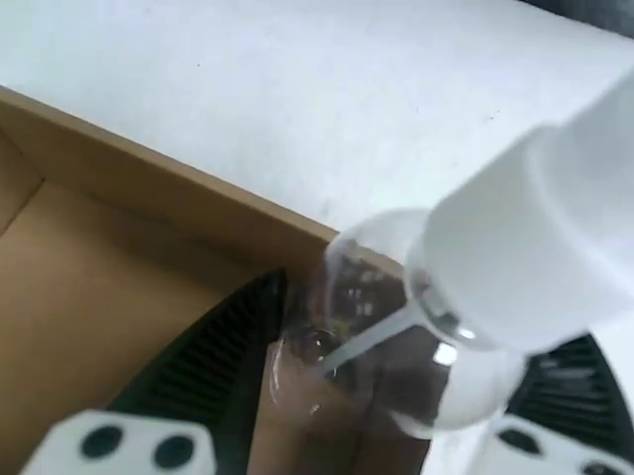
**Question:** I'd like the distance from the camera to the point at (346, 24).
**Answer:** Roughly 22.9 cm from the viewpoint.

**Question:** I'd like to know the distance between the point at (219, 415) and the point at (82, 178).
**Answer:** About 12.0 cm.

**Question:** I want to know how far the point at (109, 112) is from the camera.
**Answer:** Roughly 19.8 cm.

**Question:** Tell me the distance from the viewpoint to the point at (212, 110).
**Answer:** It's roughly 20.2 cm from the lens.

**Question:** is the point at (86, 96) nearer to camera compared to the point at (219, 415)
**Answer:** no

**Question:** Tell me the distance between the point at (212, 110) and the point at (346, 24).
**Answer:** My estimate is 8.5 cm.

**Question:** distance camera the point at (120, 54)
**Answer:** It's 21.1 cm away.

